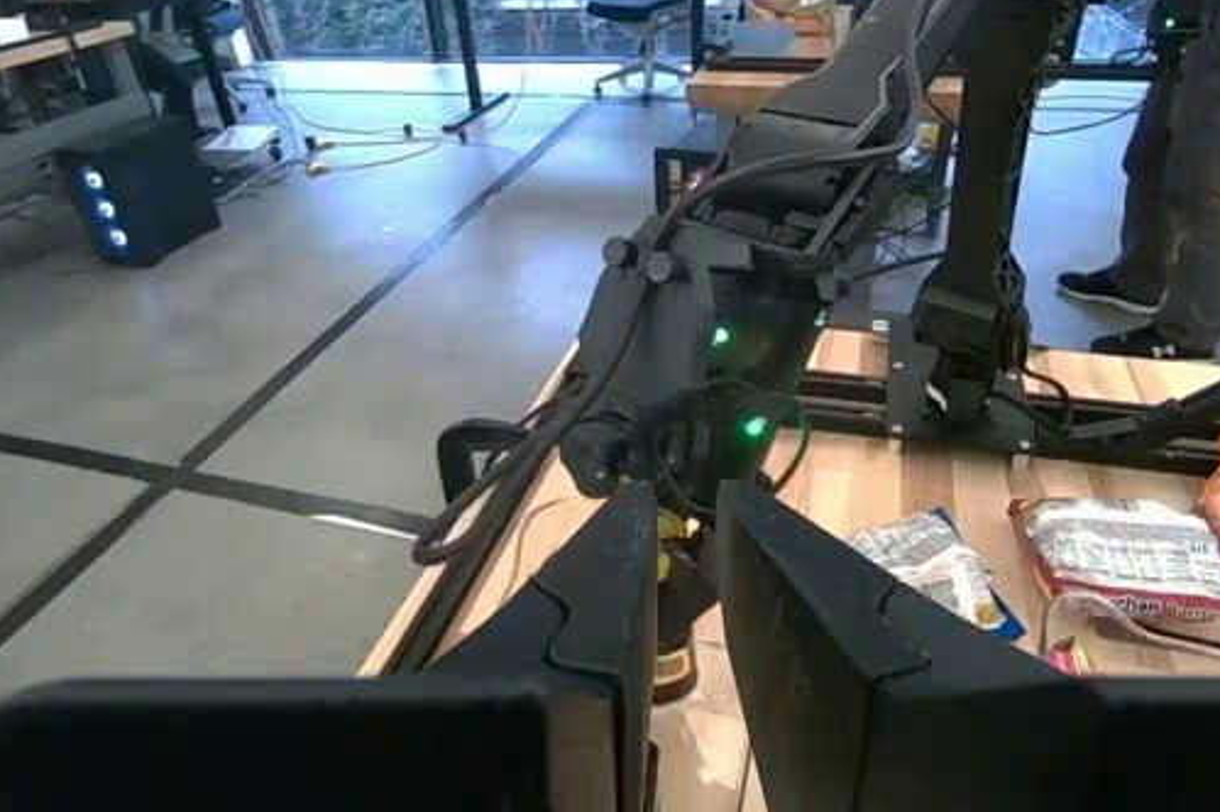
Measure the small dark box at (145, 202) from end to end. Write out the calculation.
True span ≈ 52.0 cm
Opposite edges: (117, 129), (166, 255)
Span in the image = sqrt((166 - 117)^2 + (255 - 129)^2) = 135 px
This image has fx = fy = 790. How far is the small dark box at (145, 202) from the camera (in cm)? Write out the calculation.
Depth = focal length * true span / span in the image = 790 * 52.0 / 135 = 304.3 cm
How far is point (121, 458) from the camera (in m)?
2.193
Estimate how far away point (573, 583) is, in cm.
7.4
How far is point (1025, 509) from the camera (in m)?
0.607
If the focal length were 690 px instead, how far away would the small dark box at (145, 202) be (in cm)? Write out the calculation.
Depth = focal length * true span / span in the image = 690 * 52.0 / 135 = 265.8 cm
